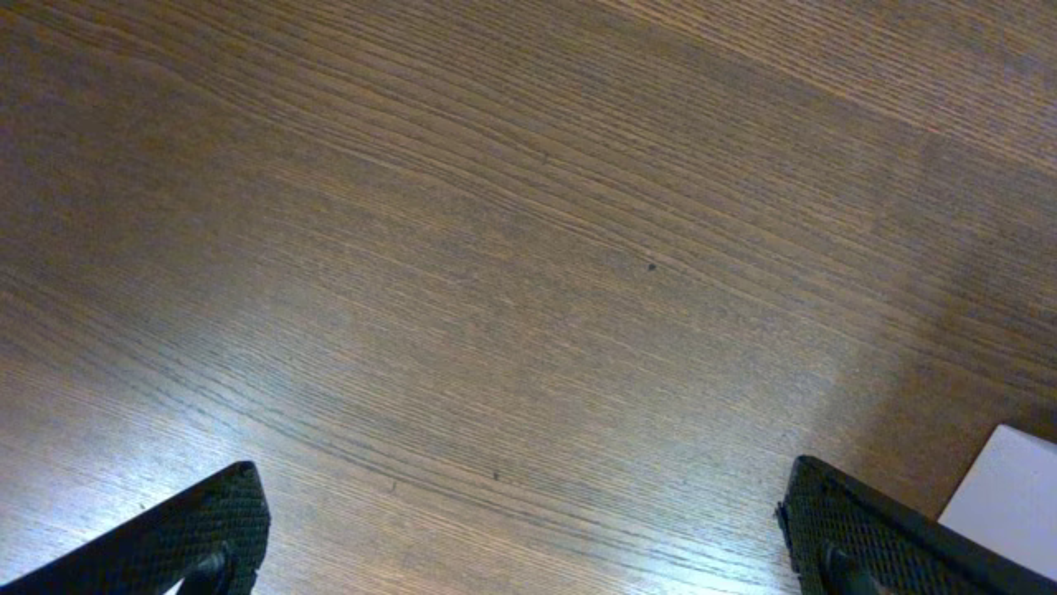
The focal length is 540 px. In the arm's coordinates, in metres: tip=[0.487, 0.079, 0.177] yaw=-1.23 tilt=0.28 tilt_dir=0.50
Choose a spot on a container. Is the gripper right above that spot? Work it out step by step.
Container: at (1009, 493)
Spot straight below the gripper: (544, 299)
Gap right in the image ≈ 0.222 m
Gap up in the image ≈ -0.082 m
Image right, in the arm's axes = (cos(yaw), sin(yaw)) = (cos(-1.23), sin(-1.23)) = (0.334, -0.942)
Image up, in the arm's axes = (-sin(yaw), cos(yaw)) = (0.942, 0.334)
Move = gap right × image right + gap up × image up = 0.222 × (0.334, -0.942) + (-0.082) × (0.942, 0.334) = (-0.003, -0.237) m
Goal = tip + move = (0.487, 0.079) + (-0.003, -0.237) = (0.484, -0.158) m
Distance to move = √((-0.003)² + (-0.237)²) = 0.237 m
Lined up (within 0.02 m)? 0.237 ≥ 0.02, so no
